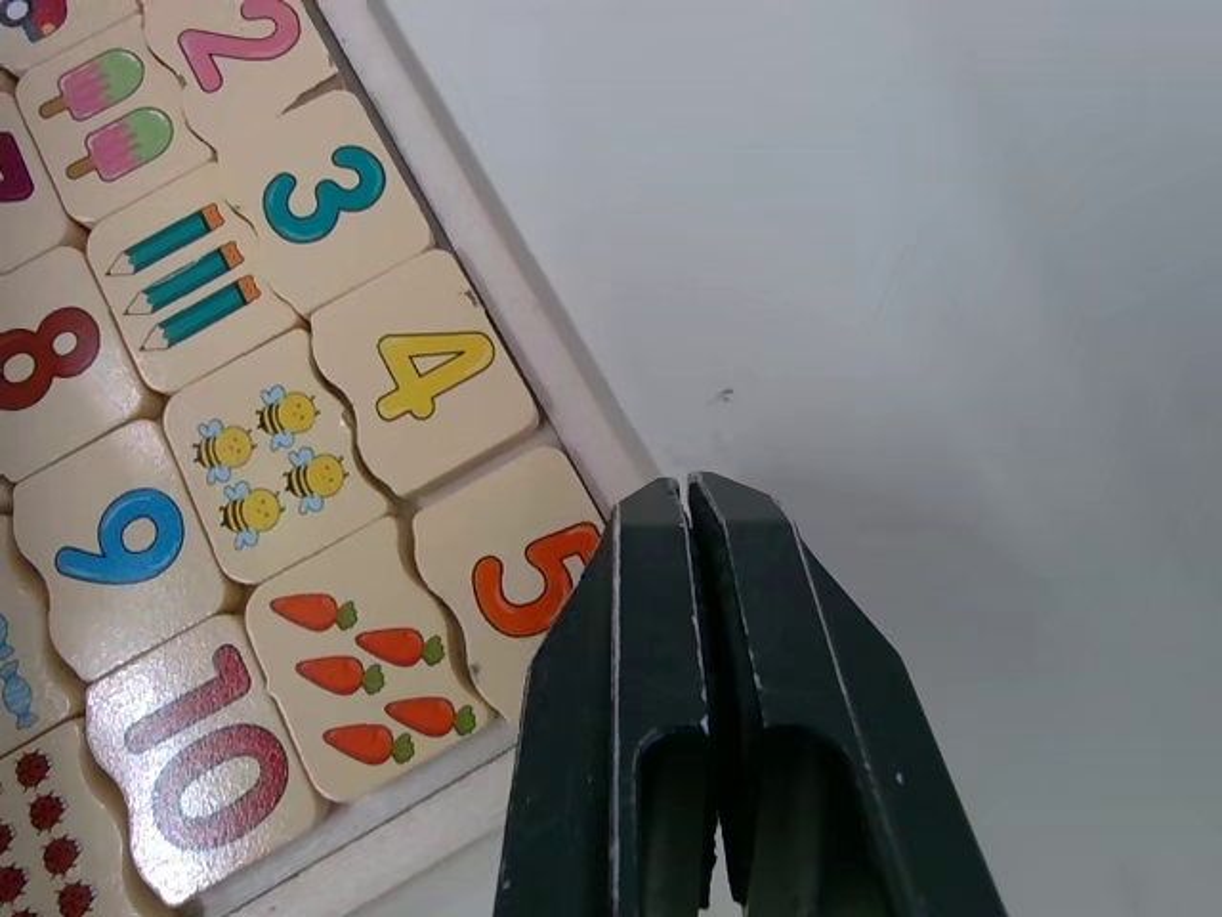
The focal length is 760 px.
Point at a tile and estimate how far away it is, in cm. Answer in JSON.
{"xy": [188, 736], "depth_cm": 11.5}
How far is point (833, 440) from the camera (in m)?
0.118
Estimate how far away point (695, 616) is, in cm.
6.9
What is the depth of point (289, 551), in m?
0.120
